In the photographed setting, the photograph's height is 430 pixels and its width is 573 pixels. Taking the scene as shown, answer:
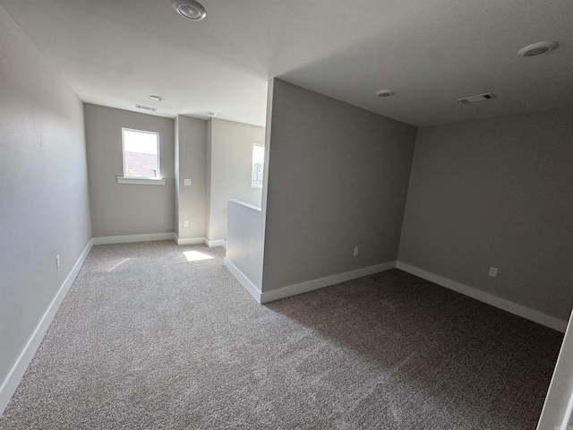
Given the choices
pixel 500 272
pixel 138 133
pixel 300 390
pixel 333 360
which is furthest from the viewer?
pixel 138 133

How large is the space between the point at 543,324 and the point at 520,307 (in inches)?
8.5

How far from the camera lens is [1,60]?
139cm

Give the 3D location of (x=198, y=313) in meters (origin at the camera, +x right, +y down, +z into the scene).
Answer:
(-0.88, 0.98, 2.31)

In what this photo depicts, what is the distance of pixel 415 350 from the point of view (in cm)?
197

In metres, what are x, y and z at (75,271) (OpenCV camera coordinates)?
(-2.61, 0.70, 2.86)

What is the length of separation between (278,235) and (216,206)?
220cm

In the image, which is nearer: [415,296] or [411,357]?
[411,357]

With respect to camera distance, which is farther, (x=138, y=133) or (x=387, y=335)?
(x=138, y=133)

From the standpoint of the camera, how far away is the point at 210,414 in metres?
1.34

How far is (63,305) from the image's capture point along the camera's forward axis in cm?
226

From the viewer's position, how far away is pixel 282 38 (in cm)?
158

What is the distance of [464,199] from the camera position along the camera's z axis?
309cm

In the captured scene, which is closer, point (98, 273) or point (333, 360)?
point (333, 360)

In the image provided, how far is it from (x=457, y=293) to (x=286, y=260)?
2.39m

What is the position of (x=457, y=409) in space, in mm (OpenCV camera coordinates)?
(1089, 1243, 1477)

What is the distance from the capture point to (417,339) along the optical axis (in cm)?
212

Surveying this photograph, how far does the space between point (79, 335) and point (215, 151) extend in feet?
10.1

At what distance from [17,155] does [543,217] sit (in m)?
4.72

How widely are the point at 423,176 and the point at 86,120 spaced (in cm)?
534

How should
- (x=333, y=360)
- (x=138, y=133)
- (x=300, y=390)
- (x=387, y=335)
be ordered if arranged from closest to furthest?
(x=300, y=390)
(x=333, y=360)
(x=387, y=335)
(x=138, y=133)

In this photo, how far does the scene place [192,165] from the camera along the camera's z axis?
4250 mm

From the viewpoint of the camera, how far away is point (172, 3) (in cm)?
131
